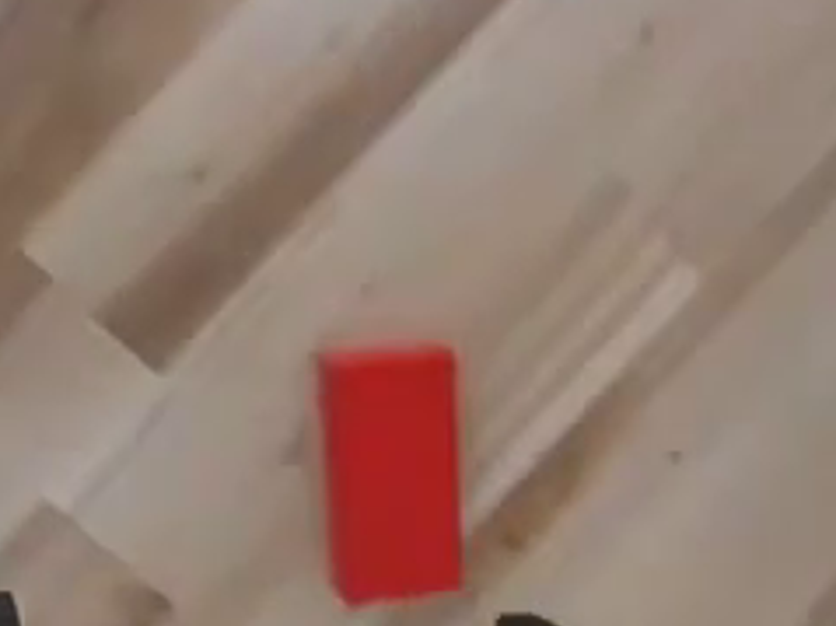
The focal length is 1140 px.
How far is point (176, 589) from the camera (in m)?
0.286
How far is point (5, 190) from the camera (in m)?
0.256
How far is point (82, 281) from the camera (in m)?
0.264
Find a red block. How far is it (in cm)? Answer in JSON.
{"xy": [390, 466], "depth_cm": 28.0}
